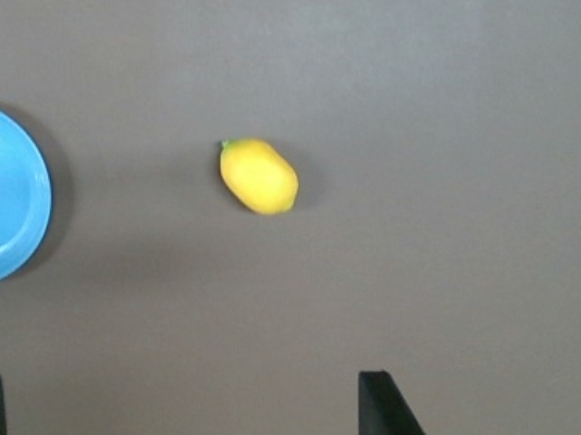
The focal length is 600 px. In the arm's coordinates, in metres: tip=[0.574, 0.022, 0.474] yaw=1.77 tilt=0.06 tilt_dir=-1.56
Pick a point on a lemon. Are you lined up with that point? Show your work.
Lemon: at (258, 176)
Spot straight below the gripper: (233, 176)
Gap right in the image ≈ 0.025 m
Gap up in the image ≈ 0.000 m
Image right, in the arm's axes = (cos(yaw), sin(yaw)) = (cos(1.77), sin(1.77)) = (-0.198, 0.980)
Image up, in the arm's axes = (-sin(yaw), cos(yaw)) = (-0.980, -0.198)
Move = gap right × image right + gap up × image up = 0.025 × (-0.198, 0.980) + 0.000 × (-0.980, -0.198) = (-0.005, 0.025) m
Target = tip + move = (0.574, 0.022) + (-0.005, 0.025) = (0.569, 0.047) m
Distance to move = √((-0.005)² + 0.025²) = 0.025 m
Lined up (within 0.02 m)? 0.025 ≥ 0.02, so no
